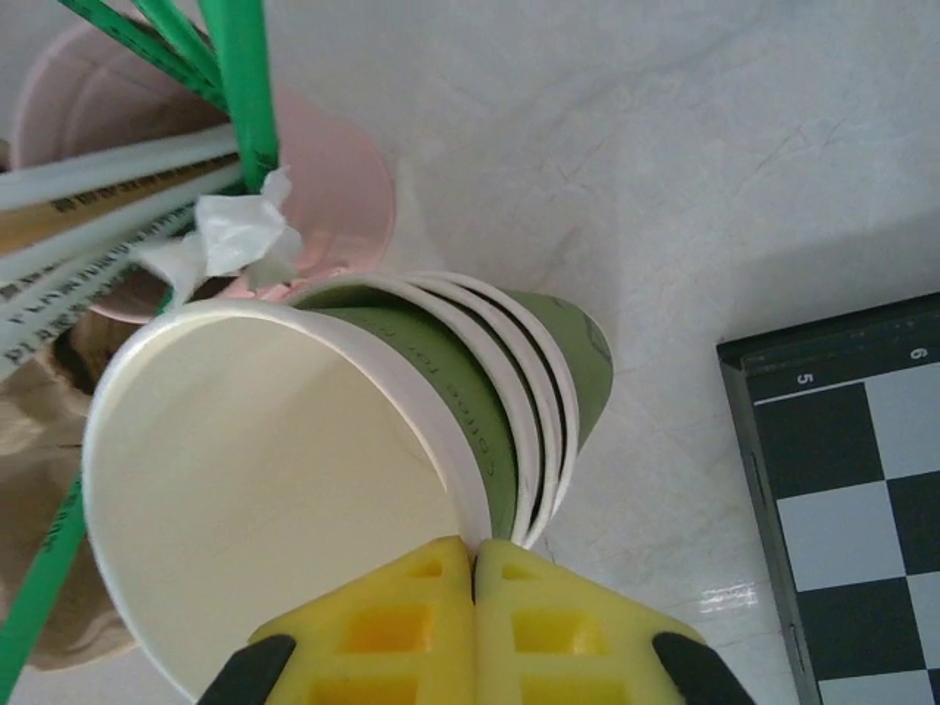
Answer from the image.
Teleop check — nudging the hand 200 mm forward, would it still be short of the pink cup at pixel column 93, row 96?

No

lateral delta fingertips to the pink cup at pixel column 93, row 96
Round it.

Left: 0.13 m

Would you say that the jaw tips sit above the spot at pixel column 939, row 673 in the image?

Yes

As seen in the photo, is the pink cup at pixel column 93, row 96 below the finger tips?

No

